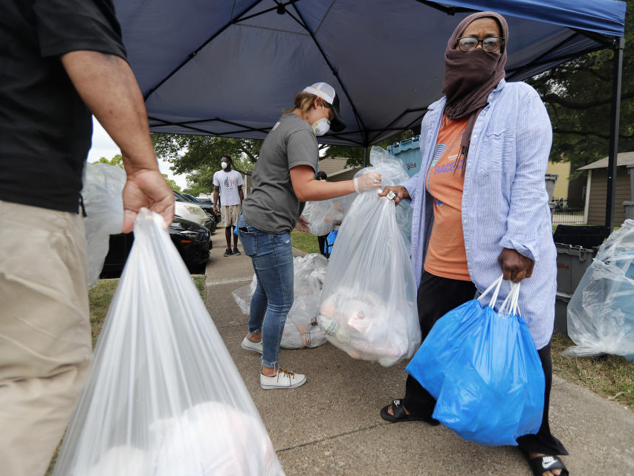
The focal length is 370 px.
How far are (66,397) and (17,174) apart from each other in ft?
1.69

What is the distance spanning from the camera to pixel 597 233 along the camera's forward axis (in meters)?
3.14

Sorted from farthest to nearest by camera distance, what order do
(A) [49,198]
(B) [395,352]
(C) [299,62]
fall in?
(C) [299,62] → (B) [395,352] → (A) [49,198]

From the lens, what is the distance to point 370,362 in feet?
8.40

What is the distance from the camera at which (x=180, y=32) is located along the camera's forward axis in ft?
10.7

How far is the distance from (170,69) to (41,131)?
3589 millimetres

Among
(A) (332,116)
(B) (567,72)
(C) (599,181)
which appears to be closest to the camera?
(A) (332,116)

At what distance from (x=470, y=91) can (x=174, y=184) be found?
4307cm

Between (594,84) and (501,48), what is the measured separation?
41.7ft

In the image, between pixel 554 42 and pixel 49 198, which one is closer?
pixel 49 198

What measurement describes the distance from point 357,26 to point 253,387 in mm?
3111

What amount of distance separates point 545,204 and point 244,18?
3112 mm

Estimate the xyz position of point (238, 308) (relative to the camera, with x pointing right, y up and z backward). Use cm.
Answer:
(-80, -72, -372)

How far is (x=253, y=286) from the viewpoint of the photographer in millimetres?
3326

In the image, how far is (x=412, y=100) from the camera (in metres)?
4.44

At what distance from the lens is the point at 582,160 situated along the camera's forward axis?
1940 cm

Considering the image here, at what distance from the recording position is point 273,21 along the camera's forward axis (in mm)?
3465

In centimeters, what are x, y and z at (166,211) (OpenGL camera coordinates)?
(-44, 8, -105)

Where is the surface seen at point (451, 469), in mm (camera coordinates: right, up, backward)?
(572, -987, -1578)

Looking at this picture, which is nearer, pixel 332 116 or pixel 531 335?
pixel 531 335

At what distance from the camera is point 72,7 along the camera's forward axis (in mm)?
815

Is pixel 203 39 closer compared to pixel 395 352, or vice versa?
pixel 395 352

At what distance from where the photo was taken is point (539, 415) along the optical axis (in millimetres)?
1322
